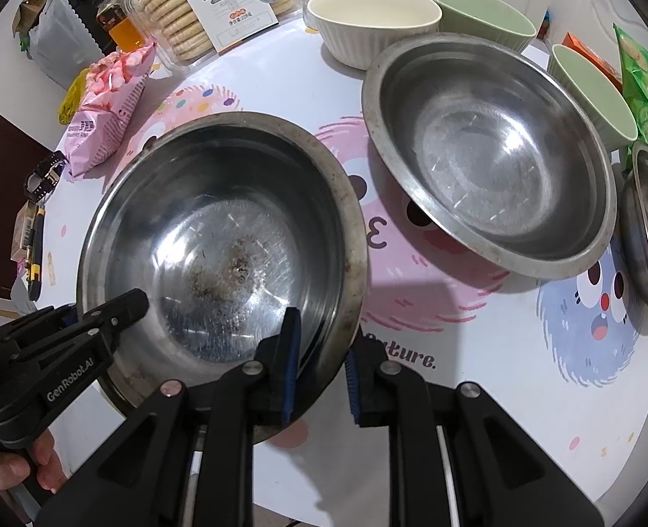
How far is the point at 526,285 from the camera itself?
0.136 metres

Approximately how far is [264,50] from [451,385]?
337 mm

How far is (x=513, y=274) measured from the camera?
13.9 cm

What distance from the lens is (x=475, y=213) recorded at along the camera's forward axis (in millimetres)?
150

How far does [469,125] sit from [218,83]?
23.5 cm

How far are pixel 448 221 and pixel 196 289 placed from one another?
0.494 ft

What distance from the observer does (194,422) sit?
0.065 meters

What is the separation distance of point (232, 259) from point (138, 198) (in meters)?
0.081

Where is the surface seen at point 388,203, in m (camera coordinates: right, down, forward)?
(0.040, -0.037, 0.159)

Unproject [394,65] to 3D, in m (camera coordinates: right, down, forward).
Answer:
(0.044, -0.121, 0.127)

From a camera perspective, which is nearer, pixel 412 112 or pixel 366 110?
pixel 366 110

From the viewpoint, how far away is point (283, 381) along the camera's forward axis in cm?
7.5

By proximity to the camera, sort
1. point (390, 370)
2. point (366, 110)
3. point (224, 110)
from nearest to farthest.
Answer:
1. point (390, 370)
2. point (366, 110)
3. point (224, 110)

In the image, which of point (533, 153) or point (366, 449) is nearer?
point (366, 449)

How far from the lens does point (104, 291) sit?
5.30 inches

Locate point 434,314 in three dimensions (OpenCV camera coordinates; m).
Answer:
(0.063, 0.030, 0.142)

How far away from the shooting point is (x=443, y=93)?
0.155 meters

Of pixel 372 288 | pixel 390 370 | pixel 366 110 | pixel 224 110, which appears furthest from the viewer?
pixel 224 110

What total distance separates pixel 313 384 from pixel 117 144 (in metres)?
0.304

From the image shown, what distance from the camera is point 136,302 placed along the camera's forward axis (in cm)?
14.2

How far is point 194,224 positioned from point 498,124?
0.245m

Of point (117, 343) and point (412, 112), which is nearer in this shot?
point (117, 343)

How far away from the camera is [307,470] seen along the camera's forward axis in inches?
5.18
